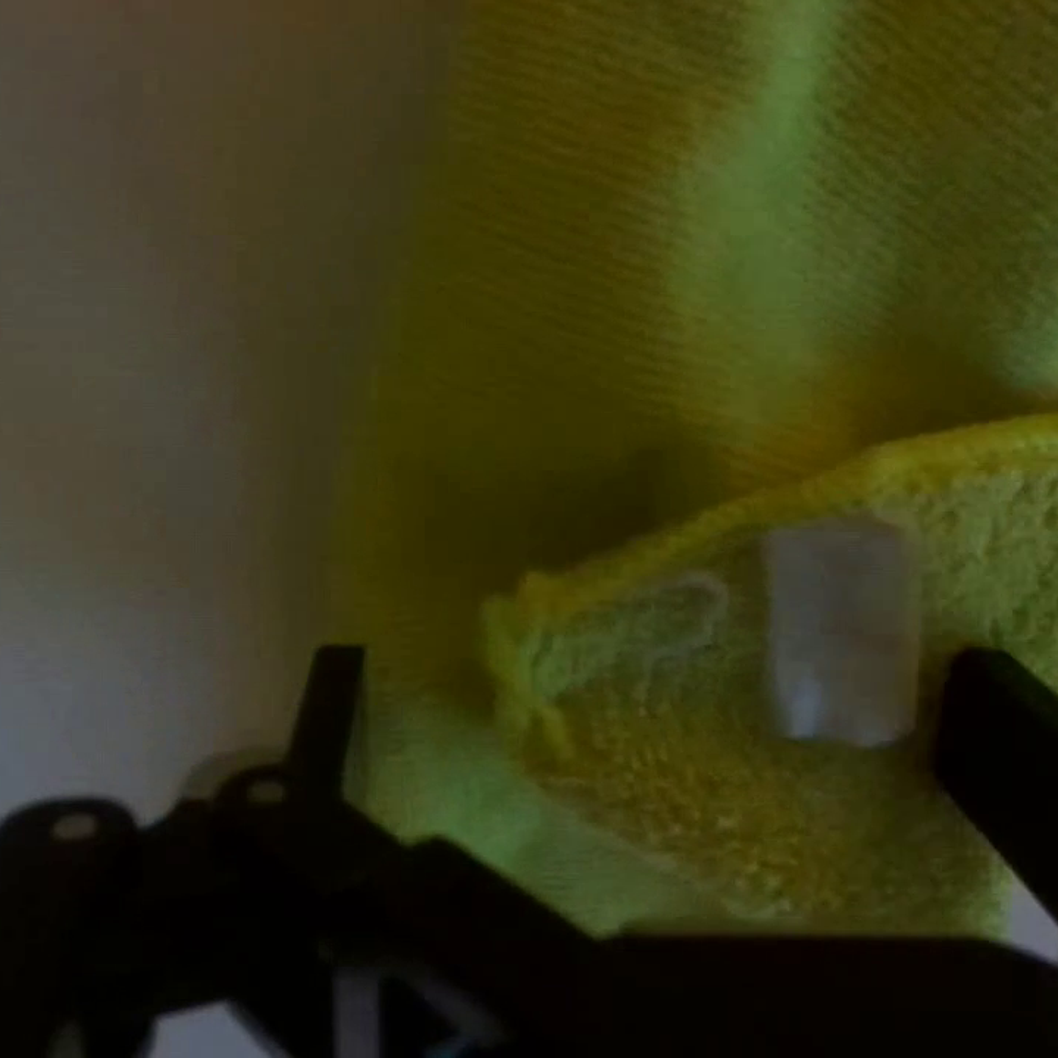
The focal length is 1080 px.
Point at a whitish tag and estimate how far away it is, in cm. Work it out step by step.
Pixel: (839, 632)
Opposite edges: (767, 634), (920, 629)
Span in the image = sqrt((920 - 767)**2 + (634 - 629)**2) = 153 px
Real span ~ 2.0 cm
Distance = focal length * real span / span in the image = 1080 * 2.0 / 153 = 14.1 cm
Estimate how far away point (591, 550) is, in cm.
15.4
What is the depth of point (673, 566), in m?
0.145
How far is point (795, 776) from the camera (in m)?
0.158
